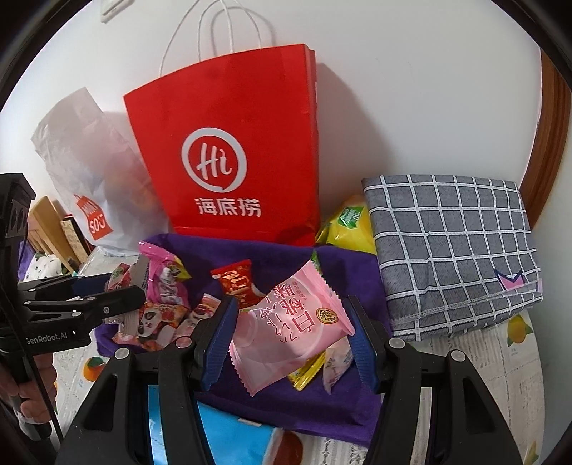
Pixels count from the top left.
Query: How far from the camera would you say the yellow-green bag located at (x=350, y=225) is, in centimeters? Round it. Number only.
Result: 29
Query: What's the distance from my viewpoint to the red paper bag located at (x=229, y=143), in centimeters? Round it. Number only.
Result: 21
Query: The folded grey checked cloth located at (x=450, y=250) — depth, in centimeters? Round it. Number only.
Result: 24
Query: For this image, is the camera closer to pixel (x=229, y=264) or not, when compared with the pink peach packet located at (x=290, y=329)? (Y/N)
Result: N
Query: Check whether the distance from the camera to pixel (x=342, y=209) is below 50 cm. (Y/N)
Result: Y
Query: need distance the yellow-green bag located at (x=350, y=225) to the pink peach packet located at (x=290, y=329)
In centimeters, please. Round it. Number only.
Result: 21
